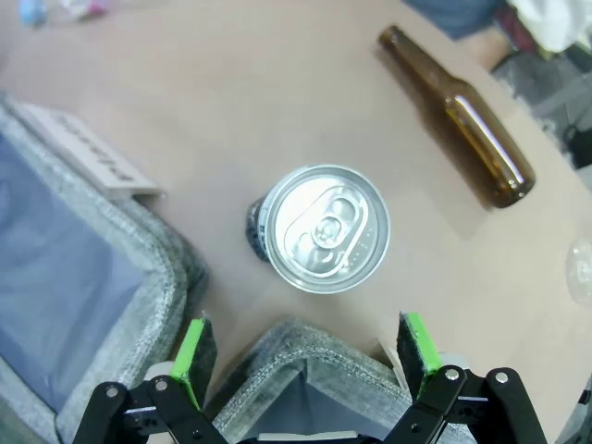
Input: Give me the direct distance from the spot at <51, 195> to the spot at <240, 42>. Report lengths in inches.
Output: 8 inches
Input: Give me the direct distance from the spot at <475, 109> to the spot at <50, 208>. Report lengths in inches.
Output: 14 inches
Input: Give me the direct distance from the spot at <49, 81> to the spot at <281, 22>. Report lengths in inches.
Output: 9 inches
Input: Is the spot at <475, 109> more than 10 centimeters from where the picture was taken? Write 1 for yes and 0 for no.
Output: 1
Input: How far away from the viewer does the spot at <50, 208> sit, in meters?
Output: 0.22 meters
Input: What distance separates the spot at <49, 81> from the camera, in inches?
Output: 10 inches
